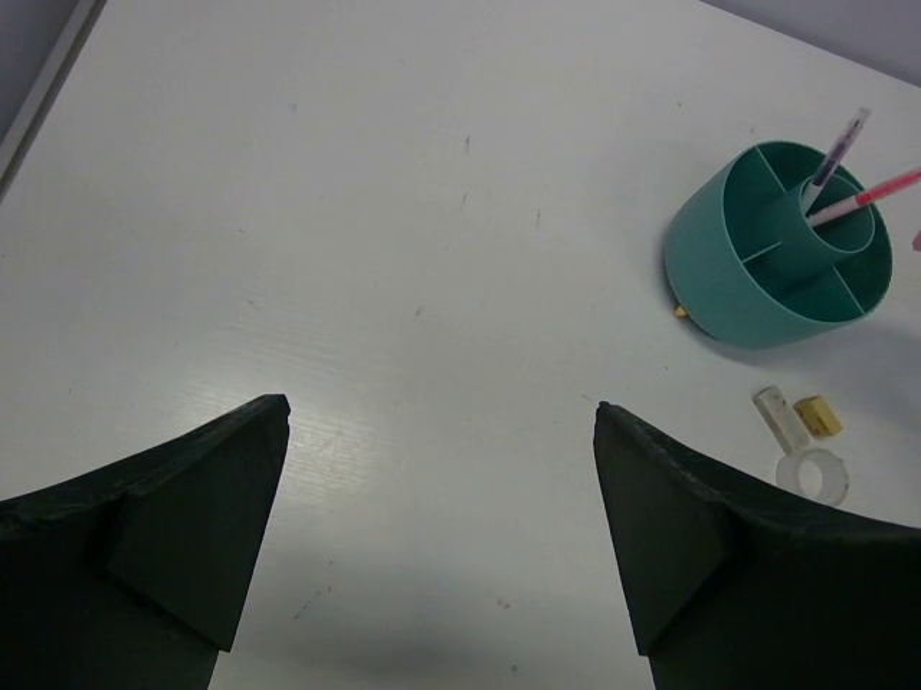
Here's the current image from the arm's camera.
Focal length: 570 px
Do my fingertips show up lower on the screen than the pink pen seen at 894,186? Yes.
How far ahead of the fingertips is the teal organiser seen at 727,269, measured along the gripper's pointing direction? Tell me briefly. About 21 centimetres.
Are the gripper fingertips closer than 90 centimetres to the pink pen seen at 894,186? Yes.
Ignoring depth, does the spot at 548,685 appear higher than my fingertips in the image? No.
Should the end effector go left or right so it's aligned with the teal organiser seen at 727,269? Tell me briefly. Right!
